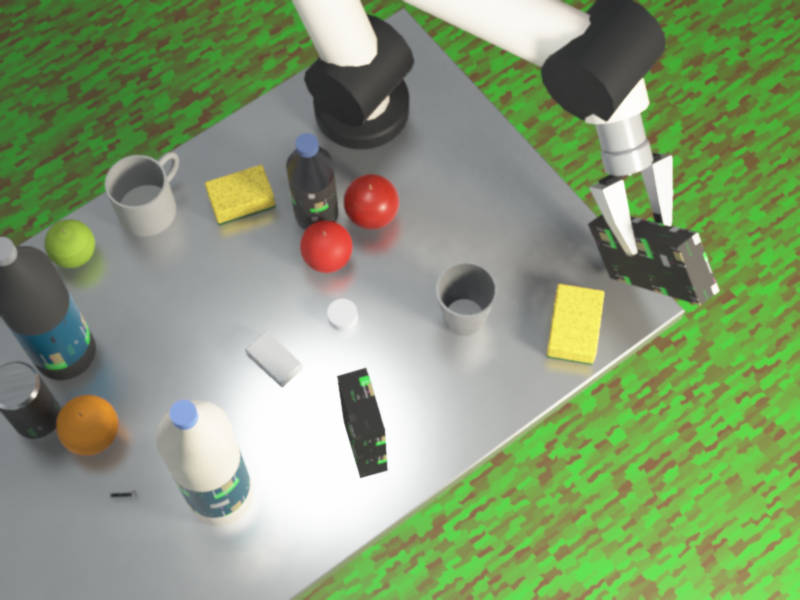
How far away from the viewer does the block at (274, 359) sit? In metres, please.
Around 1.80 m.
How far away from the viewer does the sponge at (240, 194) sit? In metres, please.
Around 1.90 m.
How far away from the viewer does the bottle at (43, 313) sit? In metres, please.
Around 1.64 m.
